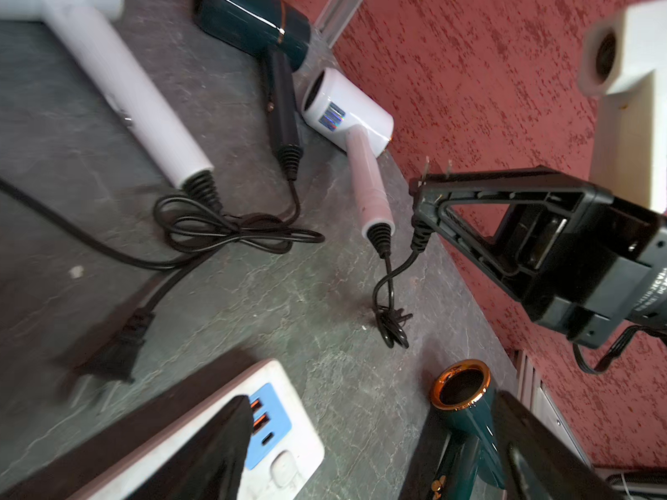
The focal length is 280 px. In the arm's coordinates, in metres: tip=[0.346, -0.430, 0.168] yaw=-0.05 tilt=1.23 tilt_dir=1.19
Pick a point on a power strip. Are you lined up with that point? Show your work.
Power strip: pixel (287, 448)
Going straight down, the gripper lands at: (217, 437)
Gap right in the image: about 0.036 m
Gap up in the image: about -0.006 m
Image right, in the arm's axes = (cos(yaw), sin(yaw)) = (cos(-0.05), sin(-0.05)) = (0.999, -0.050)
Image up, in the arm's axes = (-sin(yaw), cos(yaw)) = (0.050, 0.999)
Move = gap right * image right + gap up * image up = 0.036 * (0.999, -0.050) + (-0.006) * (0.050, 0.999) = (0.036, -0.008) m
New position = tip + move = (0.346, -0.430) + (0.036, -0.008) = (0.382, -0.438) m
Distance to move = sqrt(0.036^2 + (-0.008)^2) = 0.037 m
Lined up (within 0.02 m)? 0.037 >= 0.02, so no
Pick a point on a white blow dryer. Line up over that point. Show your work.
White blow dryer: pixel (339, 110)
Going straight down, the gripper lands at: (217, 437)
Gap right in the image: about 0.024 m
Gap up in the image: about 0.315 m
Image right, in the arm's axes = (cos(yaw), sin(yaw)) = (cos(-0.05), sin(-0.05)) = (0.999, -0.050)
Image up, in the arm's axes = (-sin(yaw), cos(yaw)) = (0.050, 0.999)
Move = gap right * image right + gap up * image up = 0.024 * (0.999, -0.050) + 0.315 * (0.050, 0.999) = (0.040, 0.313) m
New position = tip + move = (0.346, -0.430) + (0.040, 0.313) = (0.386, -0.117) m
Distance to move = sqrt(0.040^2 + 0.313^2) = 0.316 m
Lined up before moving (within 0.02 m)? 0.316 >= 0.02, so no
